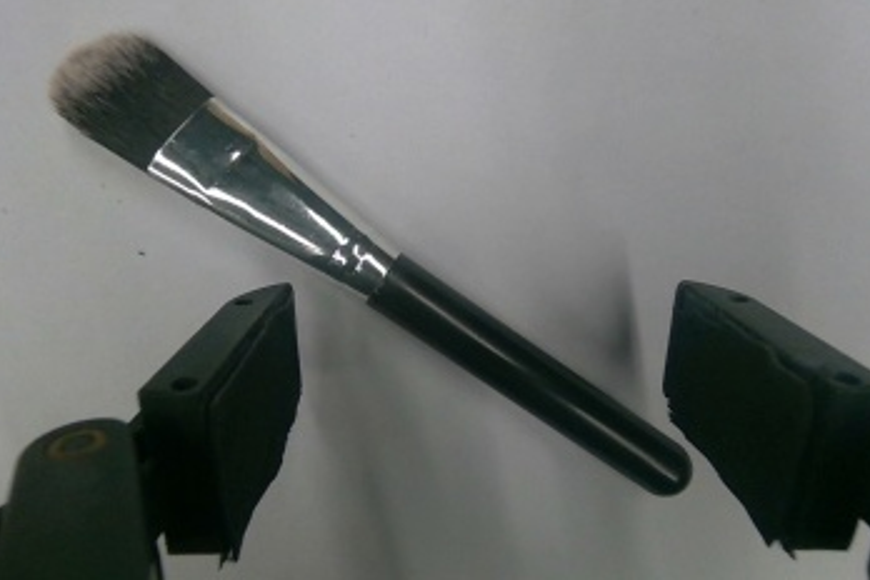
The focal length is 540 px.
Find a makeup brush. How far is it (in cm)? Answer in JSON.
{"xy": [131, 98], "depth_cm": 9.6}
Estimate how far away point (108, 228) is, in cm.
10.6
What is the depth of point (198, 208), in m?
0.11
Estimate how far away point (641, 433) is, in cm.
10.5
